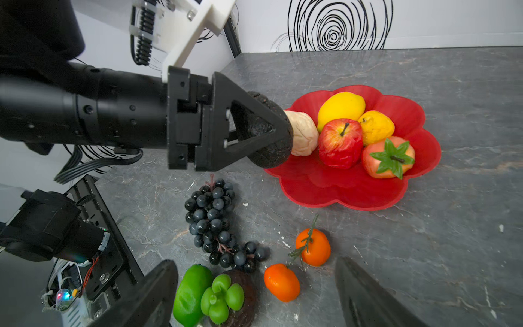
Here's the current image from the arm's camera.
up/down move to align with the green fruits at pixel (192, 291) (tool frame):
down by 14.9 centimetres
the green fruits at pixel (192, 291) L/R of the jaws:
left
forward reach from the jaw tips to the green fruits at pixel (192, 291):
7.4 centimetres
